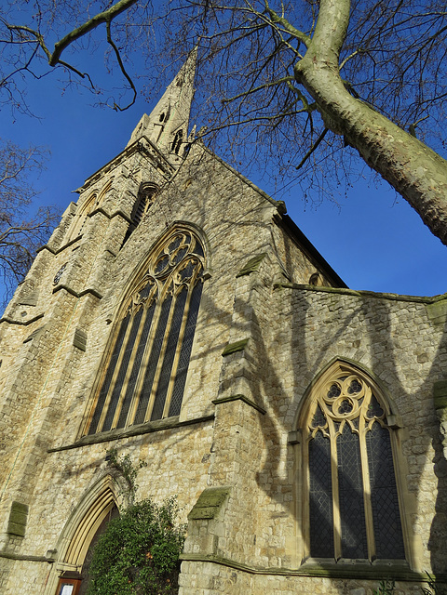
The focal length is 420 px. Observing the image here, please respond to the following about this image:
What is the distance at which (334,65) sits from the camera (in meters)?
5.36

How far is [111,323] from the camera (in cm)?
1283

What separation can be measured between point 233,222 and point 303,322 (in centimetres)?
389

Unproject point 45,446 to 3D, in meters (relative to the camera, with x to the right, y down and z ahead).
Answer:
(-4.76, 3.99, 11.11)

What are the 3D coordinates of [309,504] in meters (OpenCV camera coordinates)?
(1.33, 3.20, 6.43)

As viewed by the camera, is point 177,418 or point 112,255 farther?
point 112,255

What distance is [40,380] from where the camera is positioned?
12.7m

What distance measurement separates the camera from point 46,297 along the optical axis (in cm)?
1717

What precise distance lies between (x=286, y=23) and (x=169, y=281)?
6954 millimetres

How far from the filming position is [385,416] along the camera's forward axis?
6.26m

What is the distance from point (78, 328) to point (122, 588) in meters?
8.30

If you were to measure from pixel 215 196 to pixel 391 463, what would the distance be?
342 inches

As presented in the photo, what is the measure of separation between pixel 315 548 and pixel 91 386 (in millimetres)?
7512

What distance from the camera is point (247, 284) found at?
8.50 metres

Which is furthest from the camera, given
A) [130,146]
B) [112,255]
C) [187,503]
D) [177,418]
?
[130,146]

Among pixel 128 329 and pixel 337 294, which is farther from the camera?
pixel 128 329

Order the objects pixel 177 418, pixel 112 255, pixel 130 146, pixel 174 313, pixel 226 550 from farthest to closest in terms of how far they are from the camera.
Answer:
pixel 130 146 > pixel 112 255 > pixel 174 313 > pixel 177 418 > pixel 226 550

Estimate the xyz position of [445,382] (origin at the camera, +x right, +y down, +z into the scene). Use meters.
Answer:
(3.04, 1.17, 5.70)

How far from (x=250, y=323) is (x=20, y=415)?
8.11 metres

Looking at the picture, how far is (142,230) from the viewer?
1518cm

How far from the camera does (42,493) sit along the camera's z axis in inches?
406

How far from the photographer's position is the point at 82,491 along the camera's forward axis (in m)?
9.18
